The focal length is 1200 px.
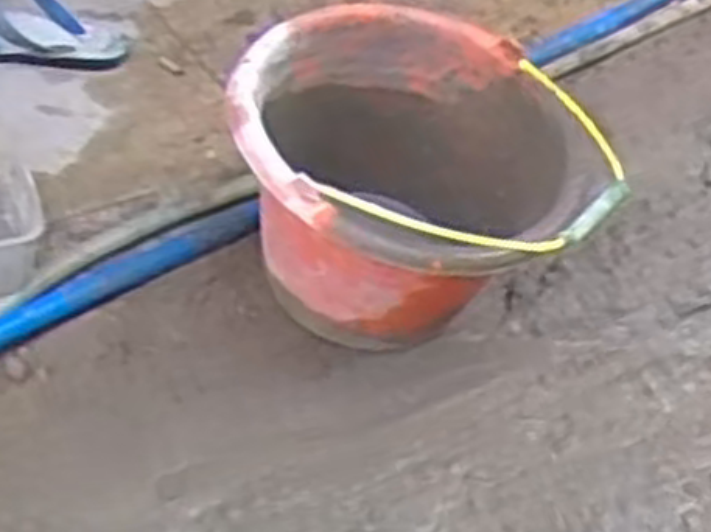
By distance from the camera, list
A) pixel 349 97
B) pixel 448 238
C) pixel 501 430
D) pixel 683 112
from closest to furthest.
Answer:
1. pixel 448 238
2. pixel 501 430
3. pixel 349 97
4. pixel 683 112

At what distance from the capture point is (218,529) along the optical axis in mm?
919

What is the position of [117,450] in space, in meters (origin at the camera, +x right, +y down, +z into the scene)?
(-0.194, 0.150, 0.974)

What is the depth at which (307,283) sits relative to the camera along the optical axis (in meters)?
1.005

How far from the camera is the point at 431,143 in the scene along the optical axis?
109.4 cm

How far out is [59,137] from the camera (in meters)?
1.236

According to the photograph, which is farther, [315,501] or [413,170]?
[413,170]

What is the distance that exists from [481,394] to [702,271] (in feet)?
1.077

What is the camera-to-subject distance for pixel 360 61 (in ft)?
3.590

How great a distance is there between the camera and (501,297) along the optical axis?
113.7 centimetres

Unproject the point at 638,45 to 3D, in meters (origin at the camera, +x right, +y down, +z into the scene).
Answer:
(0.360, -0.280, 1.536)

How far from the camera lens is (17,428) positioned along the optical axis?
0.991 metres

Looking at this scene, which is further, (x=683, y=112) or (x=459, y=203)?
(x=683, y=112)

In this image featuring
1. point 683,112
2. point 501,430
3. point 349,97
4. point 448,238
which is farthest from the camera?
point 683,112

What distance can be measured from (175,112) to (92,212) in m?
0.201

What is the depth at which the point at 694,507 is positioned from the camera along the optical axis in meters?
0.899

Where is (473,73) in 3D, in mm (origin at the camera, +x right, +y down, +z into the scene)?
(107, -173, 1090)

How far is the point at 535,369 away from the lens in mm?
1064

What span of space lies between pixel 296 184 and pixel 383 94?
0.801 ft

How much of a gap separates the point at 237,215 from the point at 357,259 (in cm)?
25.8

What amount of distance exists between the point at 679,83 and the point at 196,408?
777 millimetres

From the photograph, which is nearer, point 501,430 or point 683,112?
point 501,430

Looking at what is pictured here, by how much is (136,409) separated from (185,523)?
0.124 metres
